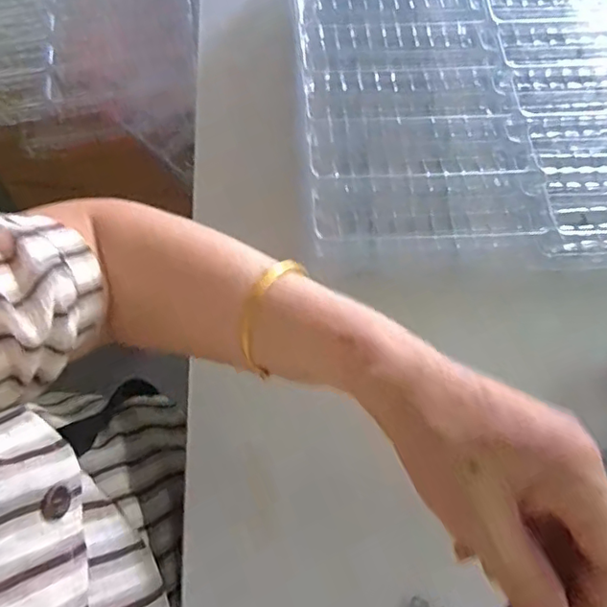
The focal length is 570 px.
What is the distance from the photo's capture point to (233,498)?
43.0cm

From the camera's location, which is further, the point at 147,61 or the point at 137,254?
the point at 147,61

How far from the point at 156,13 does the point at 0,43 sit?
21.6 cm

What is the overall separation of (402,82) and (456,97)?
4.8 cm

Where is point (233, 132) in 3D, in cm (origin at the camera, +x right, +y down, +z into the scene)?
(-6.8, -16.8, 54.2)

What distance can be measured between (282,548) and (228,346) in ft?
0.515

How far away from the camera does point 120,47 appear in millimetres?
653

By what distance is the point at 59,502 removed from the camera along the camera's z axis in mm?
255

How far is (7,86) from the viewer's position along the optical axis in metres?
0.658

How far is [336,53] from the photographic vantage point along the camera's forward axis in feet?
1.602

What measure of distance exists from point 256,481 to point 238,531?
0.112ft

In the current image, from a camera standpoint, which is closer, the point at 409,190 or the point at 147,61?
the point at 409,190

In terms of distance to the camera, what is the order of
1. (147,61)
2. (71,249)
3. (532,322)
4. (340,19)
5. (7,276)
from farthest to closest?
(147,61), (340,19), (532,322), (71,249), (7,276)

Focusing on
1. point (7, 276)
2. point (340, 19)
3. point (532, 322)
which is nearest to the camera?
point (7, 276)

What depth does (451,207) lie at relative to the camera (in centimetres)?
42.5

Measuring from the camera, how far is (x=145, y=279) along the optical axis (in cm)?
35.5

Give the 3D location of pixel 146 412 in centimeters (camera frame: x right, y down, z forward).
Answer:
(-13.3, 9.0, 50.2)

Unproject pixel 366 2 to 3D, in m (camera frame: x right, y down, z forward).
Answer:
(0.060, -0.285, 0.507)

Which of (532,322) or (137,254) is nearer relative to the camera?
(137,254)

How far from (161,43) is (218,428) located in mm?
464

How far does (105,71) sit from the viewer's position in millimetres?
654

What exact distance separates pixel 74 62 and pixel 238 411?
0.477 m

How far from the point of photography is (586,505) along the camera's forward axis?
246 mm
